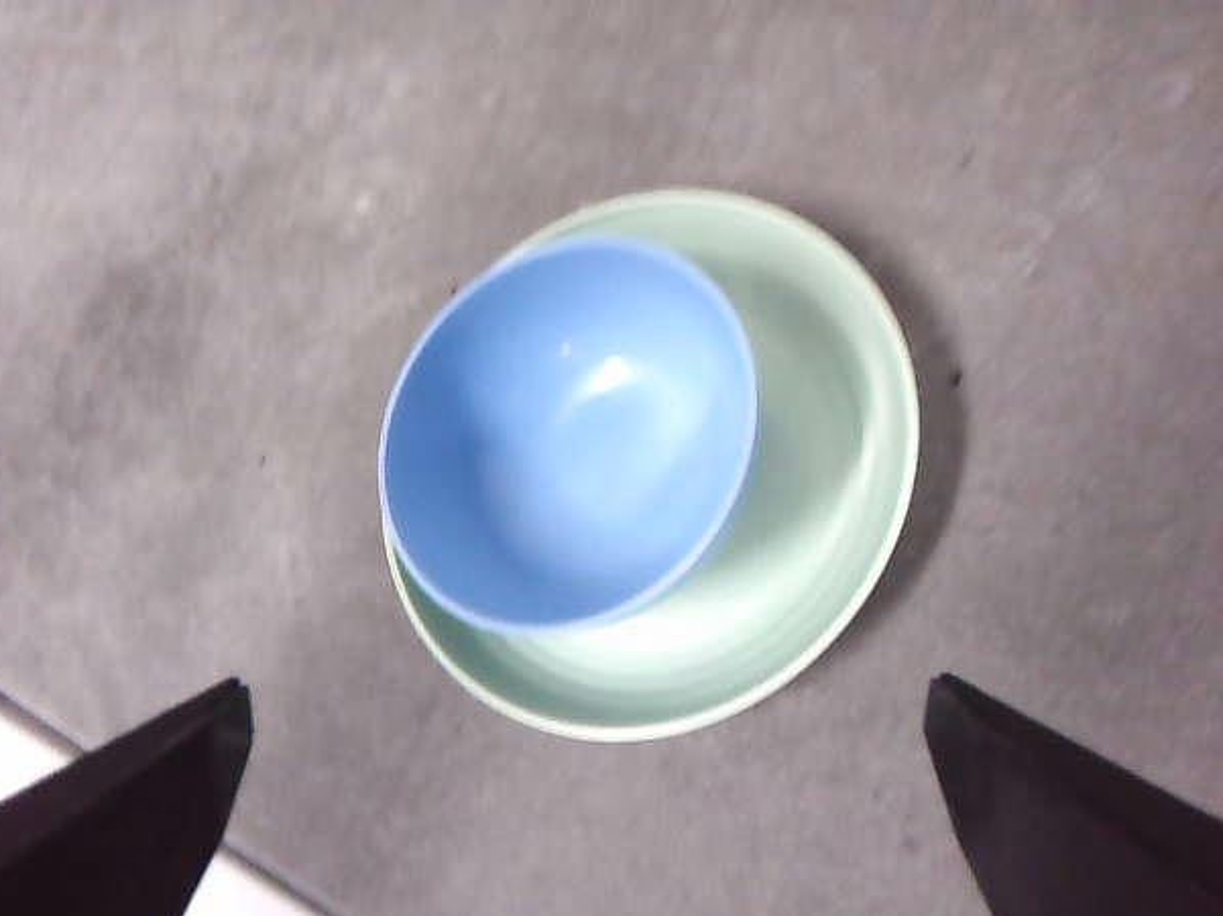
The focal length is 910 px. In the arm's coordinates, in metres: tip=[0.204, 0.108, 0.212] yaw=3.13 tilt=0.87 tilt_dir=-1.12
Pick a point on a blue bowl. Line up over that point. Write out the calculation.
Blue bowl: pixel (568, 428)
Going straight down, the gripper lands at: (878, 795)
Error right in the picture: about -0.100 m
Error up in the picture: about 0.135 m
Picture right, in the arm's axes = (cos(yaw), sin(yaw)) = (cos(3.13), sin(3.13)) = (-1.000, 0.012)
Picture up, in the arm's axes = (-sin(yaw), cos(yaw)) = (-0.012, -1.000)
Move = error right * picture right + error up * picture up = -0.100 * (-1.000, 0.012) + 0.135 * (-0.012, -1.000) = (0.098, -0.136) m
Target = tip + move = (0.204, 0.108) + (0.098, -0.136) = (0.302, -0.028) m
Length of the move = sqrt(0.098^2 + (-0.136)^2) = 0.168 m
Lined up before moving (within 0.02 m)? 0.168 >= 0.02, so no
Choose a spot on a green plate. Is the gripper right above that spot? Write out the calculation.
Green plate: pixel (804, 548)
Going straight down, the gripper lands at: (878, 795)
Error right in the picture: about -0.014 m
Error up in the picture: about 0.077 m
Picture right, in the arm's axes = (cos(yaw), sin(yaw)) = (cos(3.13), sin(3.13)) = (-1.000, 0.012)
Picture up, in the arm's axes = (-sin(yaw), cos(yaw)) = (-0.012, -1.000)
Move = error right * picture right + error up * picture up = -0.014 * (-1.000, 0.012) + 0.077 * (-0.012, -1.000) = (0.013, -0.077) m
Target = tip + move = (0.204, 0.108) + (0.013, -0.077) = (0.217, 0.031) m
Length of the move = sqrt(0.013^2 + (-0.077)^2) = 0.078 m
Lined up (within 0.02 m)? 0.078 >= 0.02, so no
